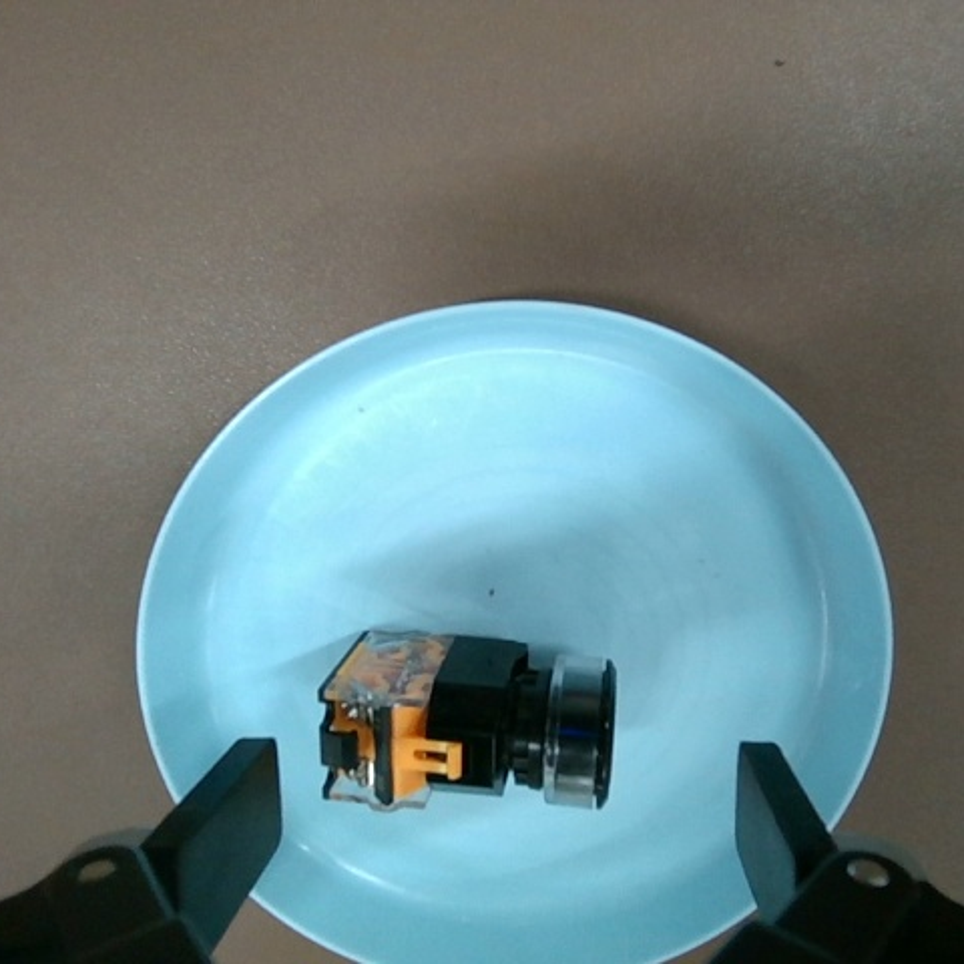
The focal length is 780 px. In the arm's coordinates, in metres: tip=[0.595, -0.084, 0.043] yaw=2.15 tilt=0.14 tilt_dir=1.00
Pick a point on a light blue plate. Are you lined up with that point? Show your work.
Light blue plate: at (511, 462)
Spot straight below the gripper: (508, 760)
Error right in the picture ≈ 0.003 m
Error up in the picture ≈ 0.061 m
Picture right, in the arm's axes = (cos(yaw), sin(yaw)) = (cos(2.15), sin(2.15)) = (-0.547, 0.837)
Picture up, in the arm's axes = (-sin(yaw), cos(yaw)) = (-0.837, -0.547)
Move = error right × picture right + error up × picture up = 0.003 × (-0.547, 0.837) + 0.061 × (-0.837, -0.547) = (-0.053, -0.031) m
Goal = tip + move = (0.595, -0.084) + (-0.053, -0.031) = (0.542, -0.115) m
Length of the move = √((-0.053)² + (-0.031)²) = 0.061 m
Lined up (within 0.02 m)? 0.061 ≥ 0.02, so no
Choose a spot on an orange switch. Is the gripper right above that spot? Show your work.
Orange switch: at (466, 715)
Spot straight below the gripper: (508, 760)
Error right in the picture ≈ -0.009 m
Error up in the picture ≈ 0.010 m
Picture right, in the arm's axes = (cos(yaw), sin(yaw)) = (cos(2.15), sin(2.15)) = (-0.547, 0.837)
Picture up, in the arm's axes = (-sin(yaw), cos(yaw)) = (-0.837, -0.547)
Move = error right × picture right + error up × picture up = -0.009 × (-0.547, 0.837) + 0.010 × (-0.837, -0.547) = (-0.003, -0.013) m
Goal = tip + move = (0.595, -0.084) + (-0.003, -0.013) = (0.592, -0.097) m
Length of the move = √((-0.003)² + (-0.013)²) = 0.013 m
Lined up (within 0.02 m)? 0.013 < 0.02, so yes
